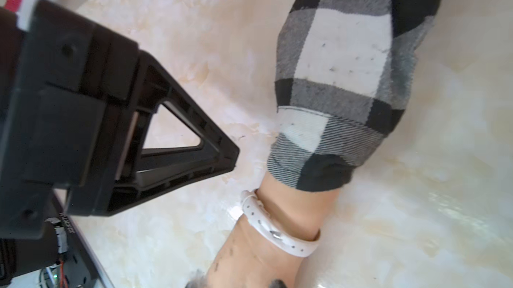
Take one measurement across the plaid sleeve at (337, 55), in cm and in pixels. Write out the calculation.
Physical span ≈ 6.9 cm
Endpoints: (279, 36), (411, 79)
Span in pixels = √((411 − 279)² + (79 − 36)²) = 139 px
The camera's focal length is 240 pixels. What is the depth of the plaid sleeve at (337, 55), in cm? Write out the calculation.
Depth = focal length × physical span / span in pixels = 240 × 6.9 / 139 = 11.9 cm
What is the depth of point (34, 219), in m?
0.089
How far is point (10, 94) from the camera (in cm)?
8.0
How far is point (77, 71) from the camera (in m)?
0.079
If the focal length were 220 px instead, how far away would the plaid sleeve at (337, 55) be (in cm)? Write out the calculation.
Depth = focal length × physical span / span in pixels = 220 × 6.9 / 139 = 10.9 cm
